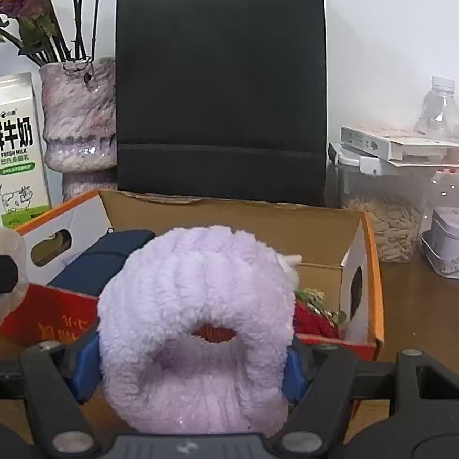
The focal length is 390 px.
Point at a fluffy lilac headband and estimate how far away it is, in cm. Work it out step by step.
Pixel: (168, 379)
Opposite edges: (99, 329), (292, 330)
Apparent size = √((292 − 99)² + (330 − 329)²) = 193 px
Physical size ≈ 5.6 cm
Distance = focal length × physical size / apparent size = 390 × 5.6 / 193 = 11.3 cm
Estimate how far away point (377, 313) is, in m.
0.210
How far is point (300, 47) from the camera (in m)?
0.355
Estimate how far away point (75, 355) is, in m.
0.098
